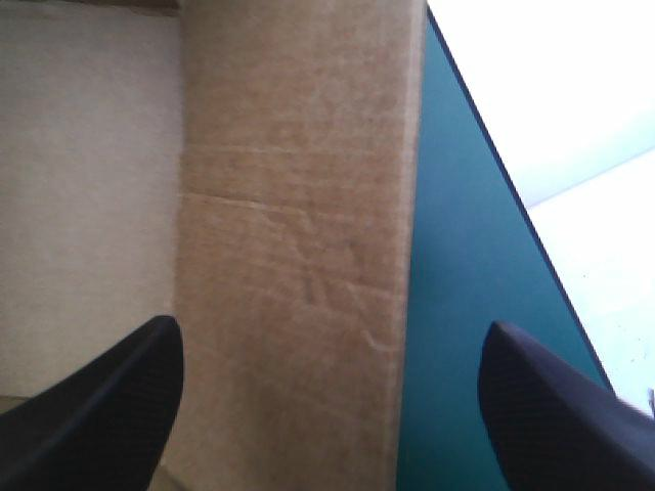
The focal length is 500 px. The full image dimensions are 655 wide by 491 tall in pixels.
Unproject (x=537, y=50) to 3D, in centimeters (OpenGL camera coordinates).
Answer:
(9.1, 7.4, -21.9)

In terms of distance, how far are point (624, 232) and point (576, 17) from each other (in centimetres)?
9.5

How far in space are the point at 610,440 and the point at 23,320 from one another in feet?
0.798

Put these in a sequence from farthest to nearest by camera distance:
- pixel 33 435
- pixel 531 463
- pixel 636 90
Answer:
1. pixel 636 90
2. pixel 531 463
3. pixel 33 435

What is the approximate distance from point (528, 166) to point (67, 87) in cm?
20.5

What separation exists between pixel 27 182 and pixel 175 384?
159 mm

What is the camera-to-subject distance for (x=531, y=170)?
0.223 m

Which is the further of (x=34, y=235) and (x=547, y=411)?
(x=34, y=235)

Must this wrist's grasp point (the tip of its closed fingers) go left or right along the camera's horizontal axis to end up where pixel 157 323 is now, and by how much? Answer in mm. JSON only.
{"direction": "left", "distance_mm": 39}

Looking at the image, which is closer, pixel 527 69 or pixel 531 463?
pixel 531 463

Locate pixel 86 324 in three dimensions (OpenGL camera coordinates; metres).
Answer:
(-0.110, -0.047, -0.234)

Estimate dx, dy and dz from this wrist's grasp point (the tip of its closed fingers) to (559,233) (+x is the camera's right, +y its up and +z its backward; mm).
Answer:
(101, 27, -101)

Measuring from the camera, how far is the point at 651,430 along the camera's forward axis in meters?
0.076

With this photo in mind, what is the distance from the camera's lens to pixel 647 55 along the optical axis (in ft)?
0.708

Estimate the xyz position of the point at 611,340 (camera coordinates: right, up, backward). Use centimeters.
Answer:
(12.6, -5.2, -22.5)

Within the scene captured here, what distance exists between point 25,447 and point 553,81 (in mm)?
224

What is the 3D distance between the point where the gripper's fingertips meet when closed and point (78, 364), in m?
0.164

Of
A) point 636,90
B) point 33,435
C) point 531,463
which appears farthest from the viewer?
point 636,90

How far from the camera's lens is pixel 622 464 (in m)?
0.068

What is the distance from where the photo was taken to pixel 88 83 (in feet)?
0.727

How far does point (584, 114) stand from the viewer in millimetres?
220

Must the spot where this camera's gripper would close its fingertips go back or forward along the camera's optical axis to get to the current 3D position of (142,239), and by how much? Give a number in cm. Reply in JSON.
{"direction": "forward", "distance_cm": 10.6}

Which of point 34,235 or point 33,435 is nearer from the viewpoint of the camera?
point 33,435

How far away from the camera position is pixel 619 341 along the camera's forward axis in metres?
0.224

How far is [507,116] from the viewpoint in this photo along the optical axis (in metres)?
0.222

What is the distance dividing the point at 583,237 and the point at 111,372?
0.202 m

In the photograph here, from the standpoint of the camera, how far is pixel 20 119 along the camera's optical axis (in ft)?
0.739
